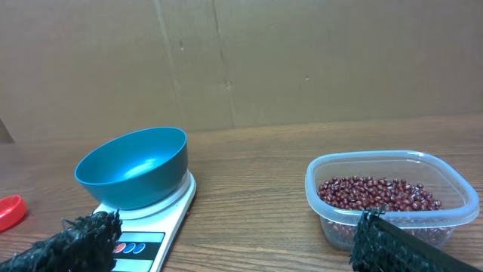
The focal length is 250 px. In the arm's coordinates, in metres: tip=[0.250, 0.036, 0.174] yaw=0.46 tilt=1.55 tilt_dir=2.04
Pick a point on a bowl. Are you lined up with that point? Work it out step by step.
Bowl: pixel (139, 180)
Spot straight below the gripper: below the image
Gap right in the image: about -0.145 m
Gap up in the image: about 0.183 m
Image right, in the arm's axes = (cos(yaw), sin(yaw)) = (cos(0.46), sin(0.46)) = (0.896, 0.444)
Image up, in the arm's axes = (-sin(yaw), cos(yaw)) = (-0.444, 0.896)
Move = gap right * image right + gap up * image up = -0.145 * (0.896, 0.444) + 0.183 * (-0.444, 0.896) = (-0.211, 0.100) m
New position = tip + move = (0.250, 0.036) + (-0.211, 0.100) = (0.039, 0.136) m
Distance to move = sqrt((-0.211)^2 + 0.100^2) = 0.233 m
Lined up (within 0.02 m)? 0.233 >= 0.02, so no
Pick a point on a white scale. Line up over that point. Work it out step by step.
White scale: pixel (152, 223)
Spot straight below the gripper: below the image
Gap right in the image: about -0.151 m
Gap up in the image: about 0.181 m
Image right, in the arm's axes = (cos(yaw), sin(yaw)) = (cos(0.46), sin(0.46)) = (0.896, 0.444)
Image up, in the arm's axes = (-sin(yaw), cos(yaw)) = (-0.444, 0.896)
Move = gap right * image right + gap up * image up = -0.151 * (0.896, 0.444) + 0.181 * (-0.444, 0.896) = (-0.216, 0.095) m
New position = tip + move = (0.250, 0.036) + (-0.216, 0.095) = (0.034, 0.131) m
Distance to move = sqrt((-0.216)^2 + 0.095^2) = 0.236 m
Lined up already (within 0.02 m)? 0.236 >= 0.02, so no
